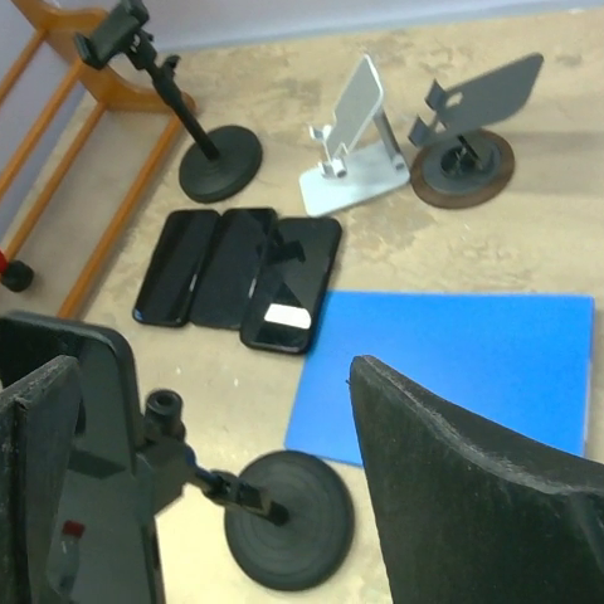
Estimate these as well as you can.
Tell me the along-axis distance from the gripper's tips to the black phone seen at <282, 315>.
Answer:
Estimated 25.3 centimeters.
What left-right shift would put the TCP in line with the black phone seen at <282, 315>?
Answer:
It's 6.3 centimeters right.
